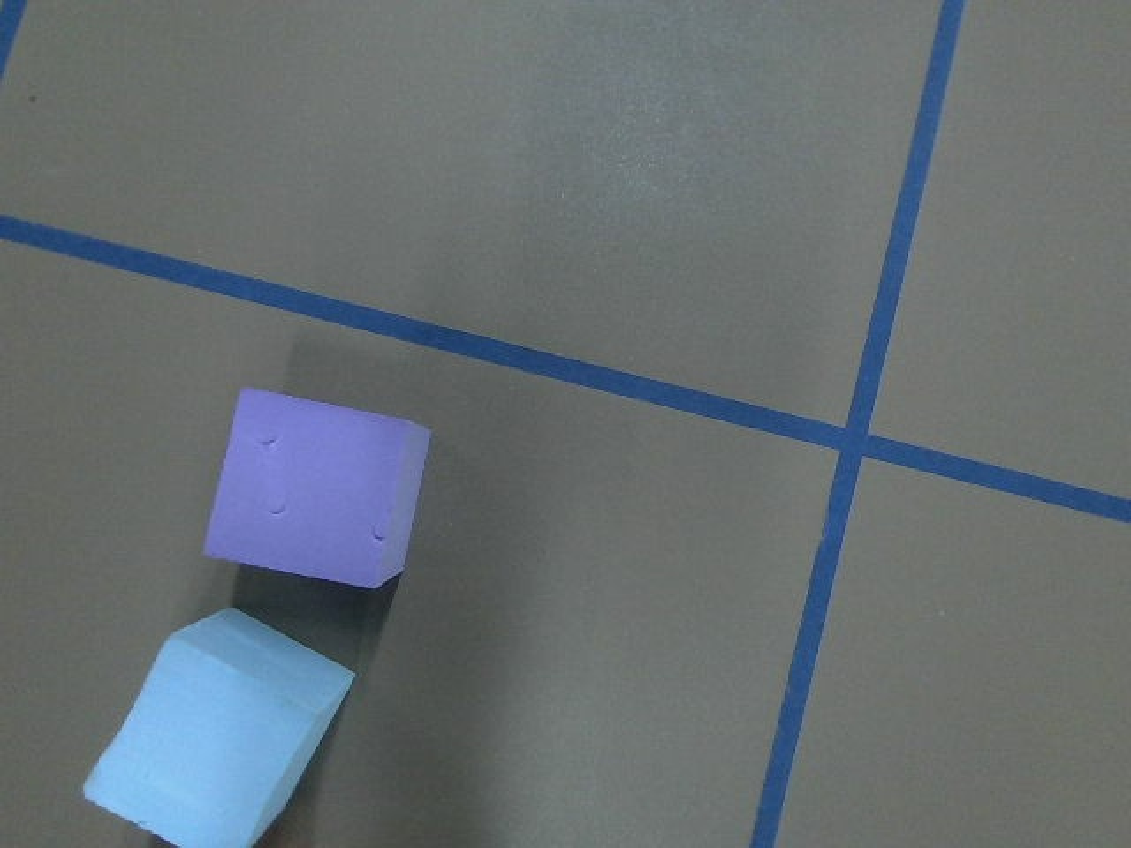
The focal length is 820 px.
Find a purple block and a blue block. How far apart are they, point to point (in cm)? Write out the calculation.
Purple block: pixel (320, 477), depth ≈ 28.6 cm
Blue block: pixel (202, 767), depth ≈ 27.2 cm
Offset in the image plane ≈ 10.2 cm
Depth offset = 28.6 − 27.2 = 1.4 cm
Total distance = √(offset in the image plane² + depth offset²) = √(10.2² + 1.4²) = 10.3 cm
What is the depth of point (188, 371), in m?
0.346
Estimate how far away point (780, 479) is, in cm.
35.4
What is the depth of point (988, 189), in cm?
36.7
